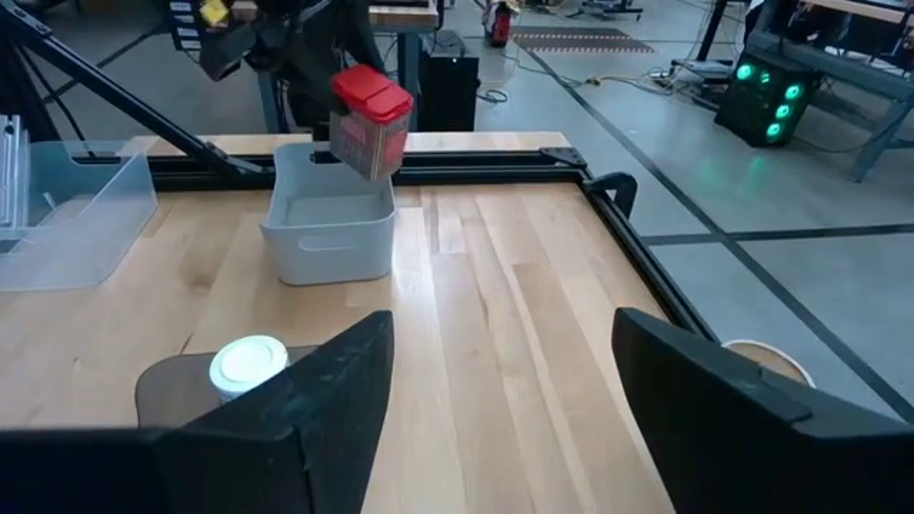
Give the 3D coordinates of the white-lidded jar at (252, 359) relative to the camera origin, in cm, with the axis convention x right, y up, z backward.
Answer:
(-12.3, -6.3, -28.1)
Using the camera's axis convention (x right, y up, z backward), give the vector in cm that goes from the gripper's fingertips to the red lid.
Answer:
(-8.5, 15.8, -28.2)
